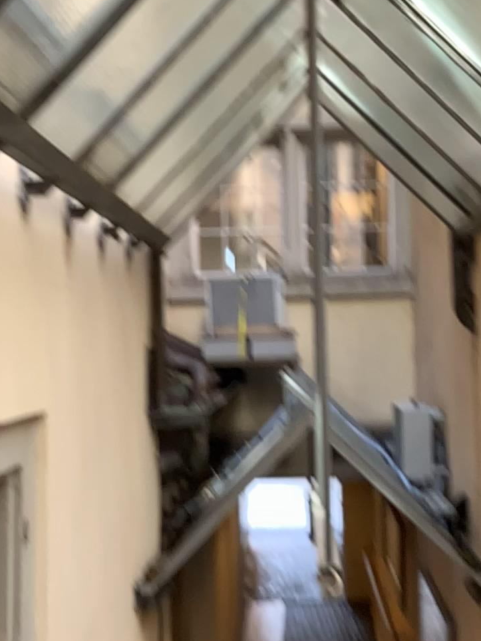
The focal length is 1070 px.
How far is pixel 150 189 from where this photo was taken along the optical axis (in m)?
4.36

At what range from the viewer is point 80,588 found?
416 cm

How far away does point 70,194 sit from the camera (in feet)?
12.1

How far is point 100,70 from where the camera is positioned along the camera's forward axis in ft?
9.80

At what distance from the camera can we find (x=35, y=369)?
11.5 feet

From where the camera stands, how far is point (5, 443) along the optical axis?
3.46 m

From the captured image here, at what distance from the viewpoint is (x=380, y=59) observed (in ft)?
13.4

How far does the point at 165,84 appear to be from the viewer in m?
3.54
